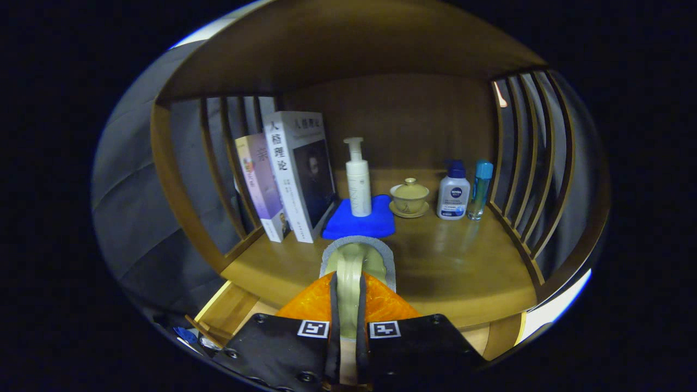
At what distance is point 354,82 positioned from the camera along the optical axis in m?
0.320

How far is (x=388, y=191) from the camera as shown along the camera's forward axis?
0.437 m

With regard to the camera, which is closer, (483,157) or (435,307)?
(435,307)

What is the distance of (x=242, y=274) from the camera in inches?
9.94

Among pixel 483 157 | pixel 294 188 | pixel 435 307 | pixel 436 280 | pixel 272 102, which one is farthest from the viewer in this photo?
pixel 272 102

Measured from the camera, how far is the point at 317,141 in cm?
33.8

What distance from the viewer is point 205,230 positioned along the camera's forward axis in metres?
0.223

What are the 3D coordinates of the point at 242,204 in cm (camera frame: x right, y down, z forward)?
(-52.4, 0.9, 72.7)

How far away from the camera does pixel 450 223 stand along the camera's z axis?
327mm

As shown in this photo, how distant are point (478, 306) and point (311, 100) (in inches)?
22.12

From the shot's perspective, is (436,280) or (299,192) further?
(299,192)

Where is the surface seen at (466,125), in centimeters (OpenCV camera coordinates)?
(25.6, -20.1, 30.4)

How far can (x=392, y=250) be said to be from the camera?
286 mm

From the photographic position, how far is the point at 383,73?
11.44 inches

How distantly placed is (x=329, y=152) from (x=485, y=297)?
0.460 metres

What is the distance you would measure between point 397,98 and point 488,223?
0.370m

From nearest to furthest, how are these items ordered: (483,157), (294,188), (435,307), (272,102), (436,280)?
(435,307)
(436,280)
(294,188)
(483,157)
(272,102)

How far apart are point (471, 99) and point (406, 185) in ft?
0.950

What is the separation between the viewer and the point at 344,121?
0.376 m

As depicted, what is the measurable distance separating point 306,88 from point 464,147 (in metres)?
0.415

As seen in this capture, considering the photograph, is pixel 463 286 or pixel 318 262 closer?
pixel 463 286

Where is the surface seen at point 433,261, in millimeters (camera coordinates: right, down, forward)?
(125, 105, 247)

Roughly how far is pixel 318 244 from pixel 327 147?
263 millimetres
